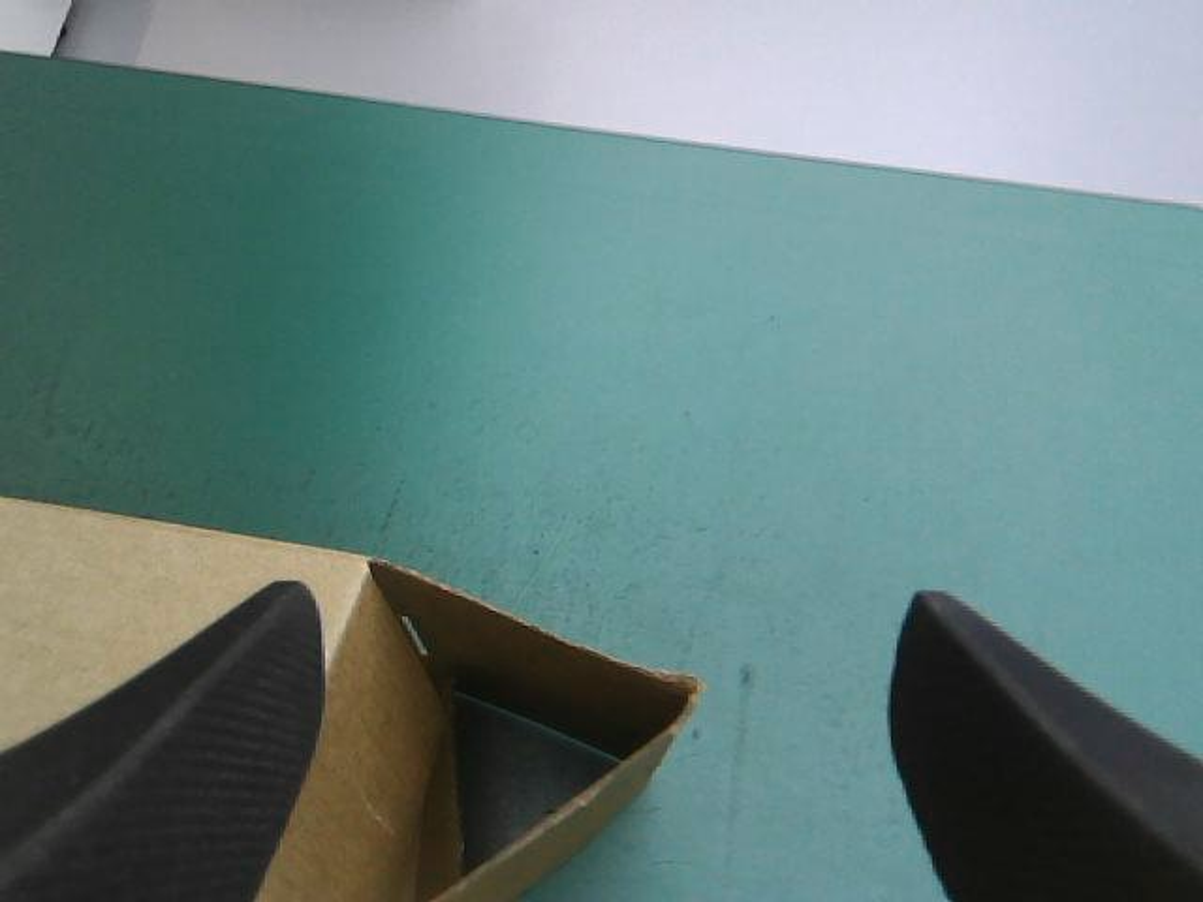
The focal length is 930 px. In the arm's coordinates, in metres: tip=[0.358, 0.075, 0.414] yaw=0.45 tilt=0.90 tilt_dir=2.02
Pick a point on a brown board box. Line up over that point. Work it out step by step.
Brown board box: at (361, 846)
Where the gripper would land: (592, 873)
Gap right in the image ≈ -0.076 m
Gap up in the image ≈ -0.002 m
Image right, in the arm's axes = (cos(yaw), sin(yaw)) = (cos(0.45), sin(0.45)) = (0.900, 0.435)
Image up, in the arm's axes = (-sin(yaw), cos(yaw)) = (-0.435, 0.900)
Move = gap right × image right + gap up × image up = -0.076 × (0.900, 0.435) + (-0.002) × (-0.435, 0.900) = (-0.068, -0.035) m
New position = tip + move = (0.358, 0.075) + (-0.068, -0.035) = (0.290, 0.040) m
Distance to move = √((-0.068)² + (-0.035)²) = 0.076 m
Lined up before moving (within 0.02 m)? 0.076 ≥ 0.02, so no
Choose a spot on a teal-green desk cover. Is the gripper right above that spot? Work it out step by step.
Teal-green desk cover: at (690, 403)
Where the gripper would land: (592, 873)
Gap right in the image ≈ 0.052 m
Gap up in the image ≈ 0.243 m
Image right, in the arm's axes = (cos(yaw), sin(yaw)) = (cos(0.45), sin(0.45)) = (0.900, 0.435)
Image up, in the arm's axes = (-sin(yaw), cos(yaw)) = (-0.435, 0.900)
Move = gap right × image right + gap up × image up = 0.052 × (0.900, 0.435) + 0.243 × (-0.435, 0.900) = (-0.059, 0.241) m
New position = tip + move = (0.358, 0.075) + (-0.059, 0.241) = (0.299, 0.316) m
Distance to move = √((-0.059)² + 0.241²) = 0.248 m
Lined up (within 0.02 m)? 0.248 ≥ 0.02, so no
